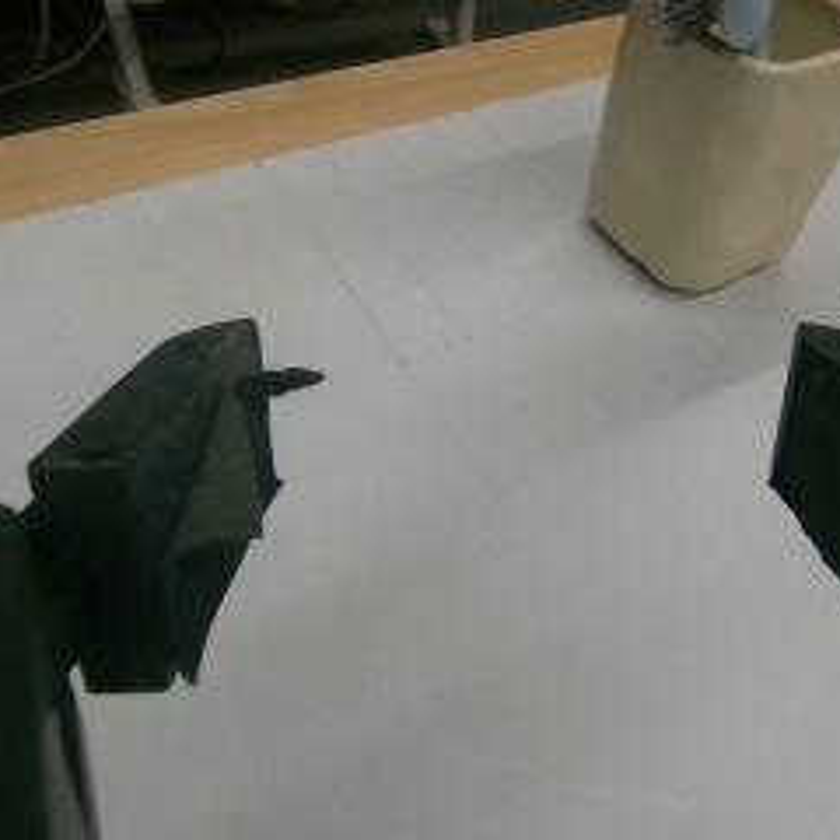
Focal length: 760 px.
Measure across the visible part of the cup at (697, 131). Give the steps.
True span ≈ 9.4 cm
Edges: (606, 112), (836, 160)
Span in the image = sqrt((836 - 606)^2 + (160 - 112)^2) = 235 px
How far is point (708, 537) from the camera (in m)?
0.27
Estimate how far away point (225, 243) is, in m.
0.34
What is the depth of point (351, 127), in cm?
43.1
